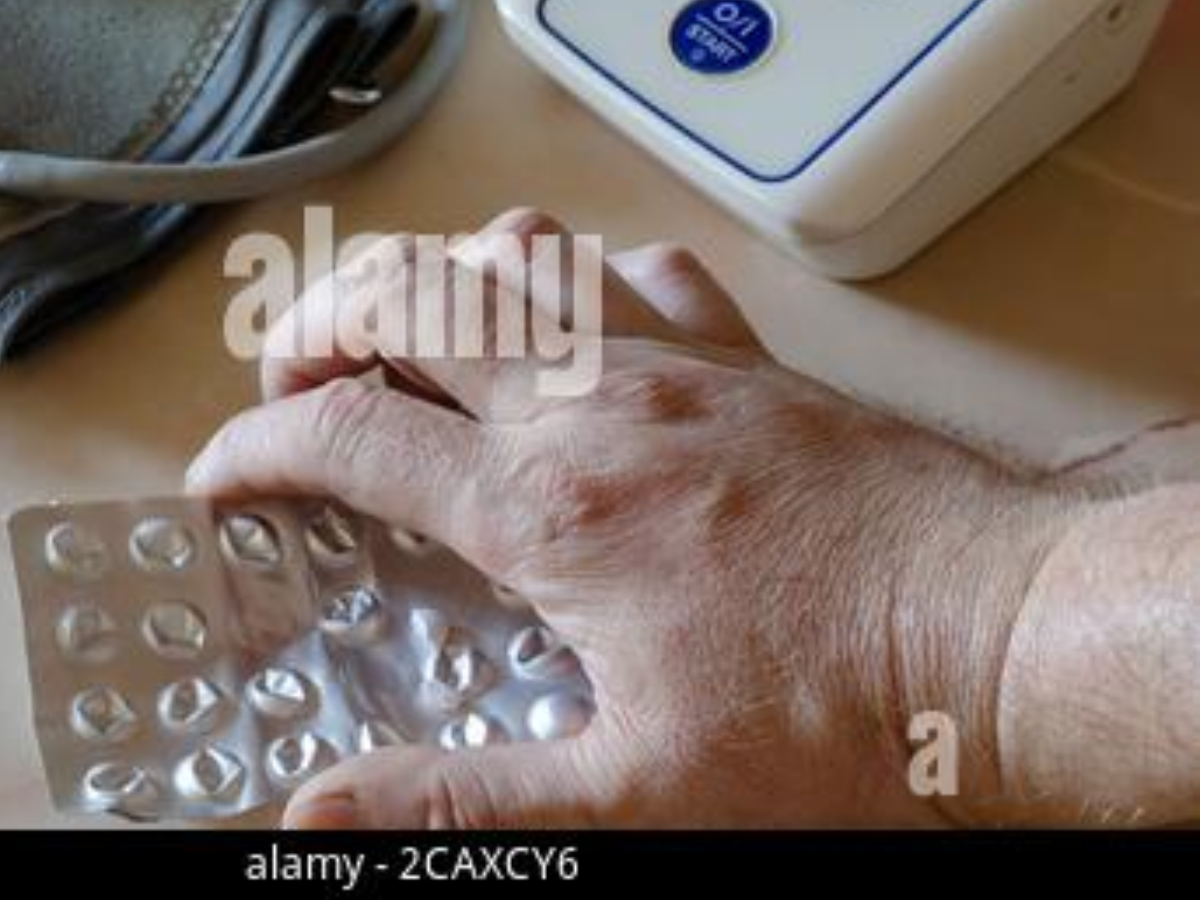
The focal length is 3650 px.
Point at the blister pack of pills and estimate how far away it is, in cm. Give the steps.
Position in the image: (264, 653)
Edges: (26, 639), (579, 667)
Size in the image = sqrt((579 - 26)**2 + (667 - 639)**2) = 554 px
Real size ~ 9.5 cm
Depth = focal length * real size / size in the image = 3650 * 9.5 / 554 = 62.6 cm
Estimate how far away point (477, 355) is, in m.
0.634
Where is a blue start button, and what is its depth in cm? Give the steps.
Position in the image: (722, 33)
Edges: (669, 43), (774, 26)
Size in the image = sqrt((774 - 669)**2 + (43 - 26)**2) = 106 px
Real size ~ 2.0 cm
Depth = focal length * real size / size in the image = 3650 * 2.0 / 106 = 68.9 cm
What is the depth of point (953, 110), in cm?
65.6
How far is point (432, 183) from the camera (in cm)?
69.7
